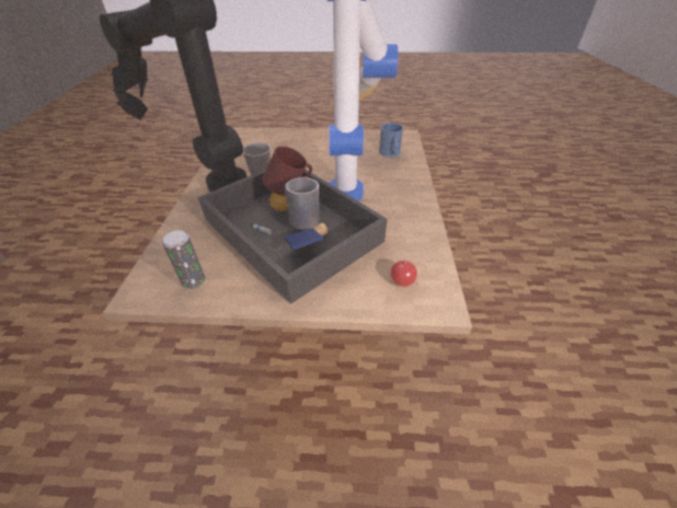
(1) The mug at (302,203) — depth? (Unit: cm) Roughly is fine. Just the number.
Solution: 83
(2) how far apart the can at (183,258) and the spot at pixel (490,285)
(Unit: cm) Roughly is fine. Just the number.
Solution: 137
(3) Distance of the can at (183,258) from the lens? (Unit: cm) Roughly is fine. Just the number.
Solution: 72
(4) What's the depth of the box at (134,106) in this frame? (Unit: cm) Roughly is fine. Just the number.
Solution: 121
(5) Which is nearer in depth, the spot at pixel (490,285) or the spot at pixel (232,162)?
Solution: spot at pixel (232,162)
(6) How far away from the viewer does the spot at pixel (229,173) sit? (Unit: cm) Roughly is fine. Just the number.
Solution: 103
